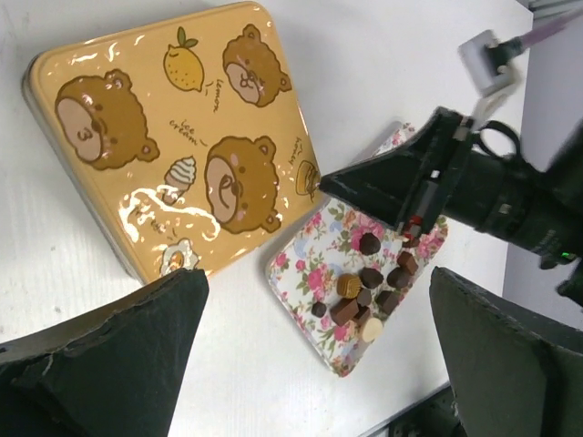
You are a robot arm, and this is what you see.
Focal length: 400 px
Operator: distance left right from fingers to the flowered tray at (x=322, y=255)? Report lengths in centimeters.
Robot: Right: 0.6 centimetres
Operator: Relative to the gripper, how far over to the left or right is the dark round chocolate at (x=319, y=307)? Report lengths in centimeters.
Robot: Right: 0.3 centimetres
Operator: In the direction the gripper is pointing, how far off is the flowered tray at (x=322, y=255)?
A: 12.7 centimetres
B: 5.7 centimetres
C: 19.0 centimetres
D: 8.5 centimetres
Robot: C
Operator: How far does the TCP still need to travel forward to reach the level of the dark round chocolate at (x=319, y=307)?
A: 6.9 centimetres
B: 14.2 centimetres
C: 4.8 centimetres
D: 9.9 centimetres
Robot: B
